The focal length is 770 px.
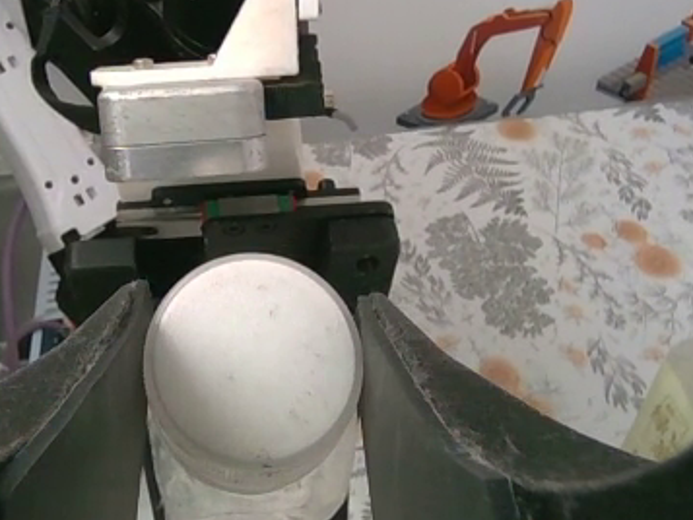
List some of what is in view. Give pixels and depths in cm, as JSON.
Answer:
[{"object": "small round white plastic cap", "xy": [253, 357], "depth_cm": 13.2}]

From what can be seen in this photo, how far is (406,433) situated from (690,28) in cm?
94.6

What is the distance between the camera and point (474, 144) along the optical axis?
840 millimetres

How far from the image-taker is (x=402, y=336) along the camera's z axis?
11.9 centimetres

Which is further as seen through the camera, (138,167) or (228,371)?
(138,167)

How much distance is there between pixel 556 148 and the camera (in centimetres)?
83.6

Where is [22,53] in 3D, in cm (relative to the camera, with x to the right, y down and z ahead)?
(-22.1, -14.1, 49.3)

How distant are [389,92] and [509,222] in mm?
237

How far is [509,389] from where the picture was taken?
2.056ft

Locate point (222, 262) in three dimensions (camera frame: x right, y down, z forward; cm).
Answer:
(-2.2, 0.0, 13.6)

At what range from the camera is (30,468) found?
0.224ft

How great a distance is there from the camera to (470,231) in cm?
74.7

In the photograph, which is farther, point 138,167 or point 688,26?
point 688,26

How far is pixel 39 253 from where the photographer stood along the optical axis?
2.350ft

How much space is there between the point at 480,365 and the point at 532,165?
0.267 metres

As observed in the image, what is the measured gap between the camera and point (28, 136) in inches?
19.52

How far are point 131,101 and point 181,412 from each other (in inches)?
3.42

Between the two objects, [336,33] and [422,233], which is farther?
[336,33]
